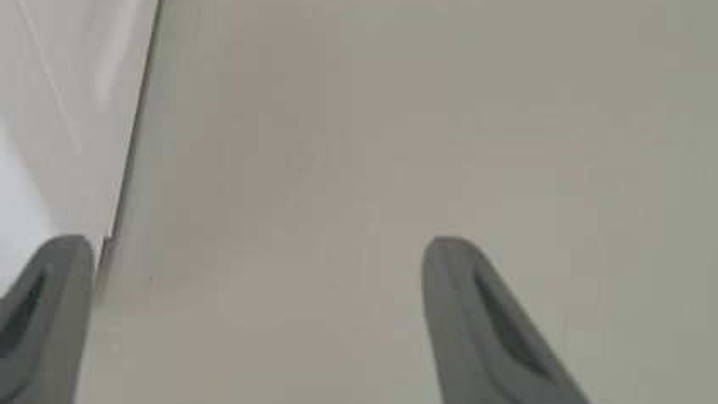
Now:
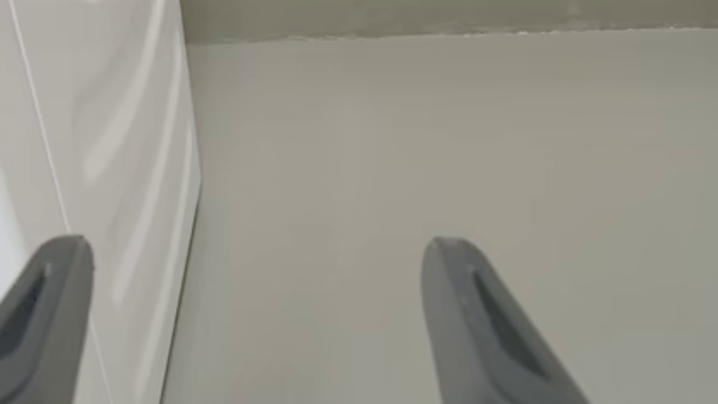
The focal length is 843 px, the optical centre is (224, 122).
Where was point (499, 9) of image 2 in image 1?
out of view
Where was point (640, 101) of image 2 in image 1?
out of view
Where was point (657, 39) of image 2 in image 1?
out of view
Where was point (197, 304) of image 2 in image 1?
out of view
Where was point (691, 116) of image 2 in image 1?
out of view
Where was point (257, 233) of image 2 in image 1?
out of view
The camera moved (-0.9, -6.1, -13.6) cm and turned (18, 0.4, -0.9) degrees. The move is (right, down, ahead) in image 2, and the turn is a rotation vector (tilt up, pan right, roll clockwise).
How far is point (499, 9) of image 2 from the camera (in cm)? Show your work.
Match in image 1: out of view, so can't triangulate
Depth by eye ≈ 101.8 cm
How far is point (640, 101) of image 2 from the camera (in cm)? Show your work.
Match in image 1: out of view, so can't triangulate
Depth by eye ≈ 88.6 cm
